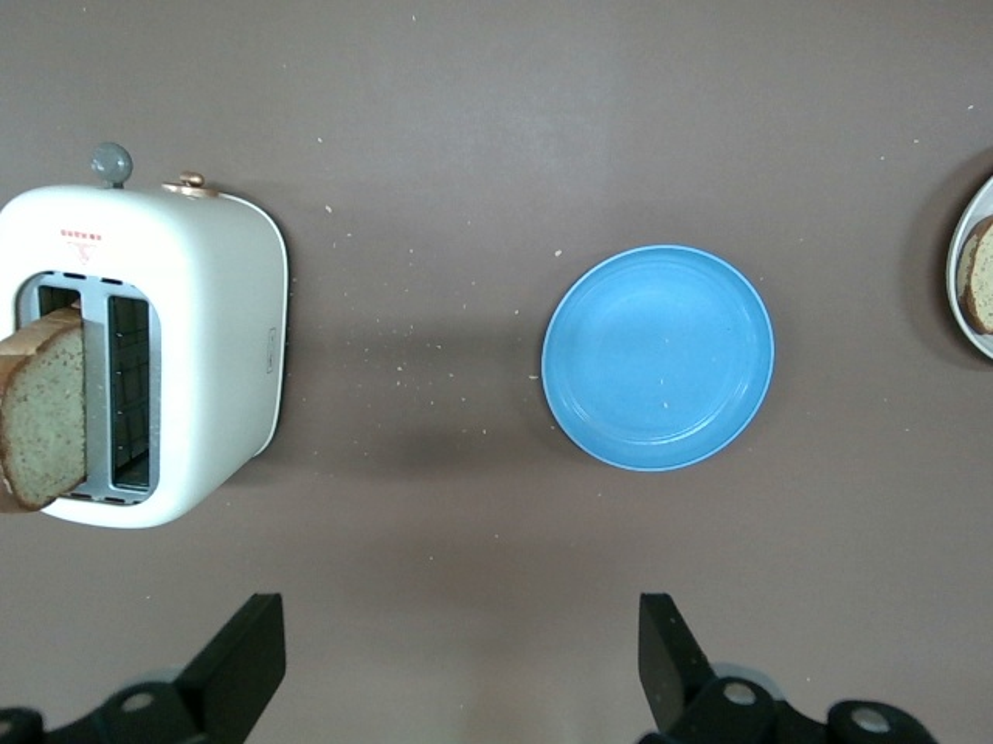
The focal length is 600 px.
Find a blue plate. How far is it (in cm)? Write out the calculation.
Pixel: (660, 357)
Opposite edges: (574, 441), (740, 275)
Size in pixels = sqrt((740 - 574)**2 + (441 - 275)**2) = 235 px
True size ~ 19.9 cm
Depth = focal length * true size / size in pixels = 600 * 19.9 / 235 = 50.8 cm
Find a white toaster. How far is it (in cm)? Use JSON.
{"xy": [208, 334], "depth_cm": 38.3}
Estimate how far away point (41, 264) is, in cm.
35.5
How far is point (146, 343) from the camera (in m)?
0.42
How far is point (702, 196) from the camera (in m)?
0.50
